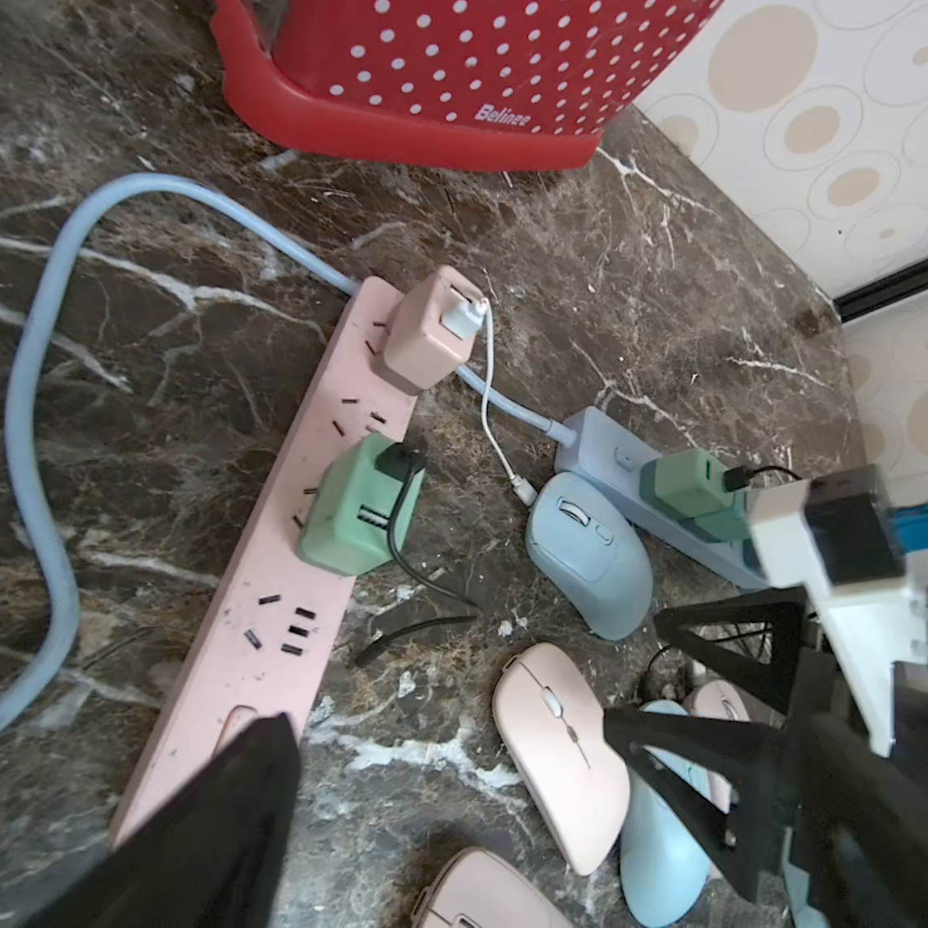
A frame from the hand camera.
Input: Would packing the pale pink cube charger at pixel (430, 339) away shrink the tally of items left of the gripper in the camera's view?
Output: yes
Input: When swapping the long pink plastic power strip at pixel (279, 618) and the pale pink cube charger at pixel (430, 339), which object travels toward the left of the frame: the pale pink cube charger at pixel (430, 339) or the long pink plastic power strip at pixel (279, 618)?
Output: the pale pink cube charger
Input: Suppose the image is mirrored top-to-bottom; is the long pink plastic power strip at pixel (279, 618) then positioned higher in it than the pale pink cube charger at pixel (430, 339)?
Output: yes
